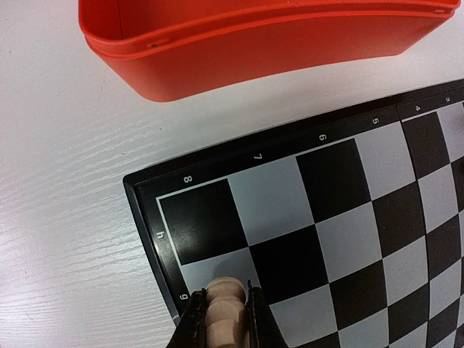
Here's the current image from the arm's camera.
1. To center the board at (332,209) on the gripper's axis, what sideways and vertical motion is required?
Right 4.9 cm, up 2.6 cm
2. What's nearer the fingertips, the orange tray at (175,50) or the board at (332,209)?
The board
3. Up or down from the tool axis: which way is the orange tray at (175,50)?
Up
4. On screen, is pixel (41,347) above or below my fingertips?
Below
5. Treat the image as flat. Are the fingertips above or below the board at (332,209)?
Below
